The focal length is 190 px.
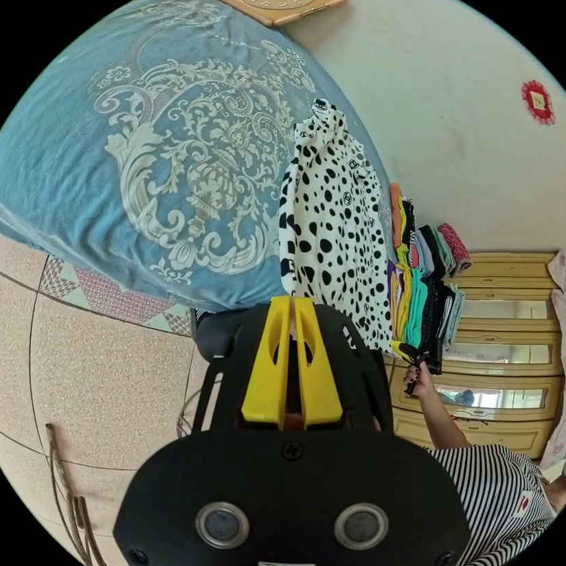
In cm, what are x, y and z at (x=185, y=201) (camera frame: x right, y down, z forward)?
(-12.4, -10.6, 22.1)

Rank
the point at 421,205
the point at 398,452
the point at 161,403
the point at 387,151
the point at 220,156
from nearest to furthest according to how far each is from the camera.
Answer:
the point at 398,452, the point at 220,156, the point at 161,403, the point at 387,151, the point at 421,205

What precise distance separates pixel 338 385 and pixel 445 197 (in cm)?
184.3

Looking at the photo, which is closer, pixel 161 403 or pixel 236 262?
pixel 236 262

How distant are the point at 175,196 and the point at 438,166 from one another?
1.580 m

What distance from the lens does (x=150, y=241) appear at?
7.92 inches

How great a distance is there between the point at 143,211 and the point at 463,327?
2.389 meters

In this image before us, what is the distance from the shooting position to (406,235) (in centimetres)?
104.8

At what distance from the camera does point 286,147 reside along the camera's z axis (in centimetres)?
38.8

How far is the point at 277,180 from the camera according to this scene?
0.360m

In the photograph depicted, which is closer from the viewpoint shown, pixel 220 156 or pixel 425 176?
pixel 220 156

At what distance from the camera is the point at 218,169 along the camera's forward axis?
26.0 cm

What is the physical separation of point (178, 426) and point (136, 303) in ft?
2.051

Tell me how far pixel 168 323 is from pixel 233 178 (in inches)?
28.05

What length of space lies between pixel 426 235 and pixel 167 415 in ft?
7.177

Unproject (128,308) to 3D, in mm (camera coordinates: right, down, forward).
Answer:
(-621, 81, 628)

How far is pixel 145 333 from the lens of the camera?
0.671 metres

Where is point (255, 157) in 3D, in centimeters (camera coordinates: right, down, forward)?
(-5.3, -23.2, 31.7)

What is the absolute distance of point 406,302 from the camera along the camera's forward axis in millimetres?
843

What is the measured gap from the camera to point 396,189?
111.8 centimetres

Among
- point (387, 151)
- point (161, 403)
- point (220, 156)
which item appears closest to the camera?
point (220, 156)

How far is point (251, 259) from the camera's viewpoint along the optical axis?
0.295m

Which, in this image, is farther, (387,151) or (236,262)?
(387,151)
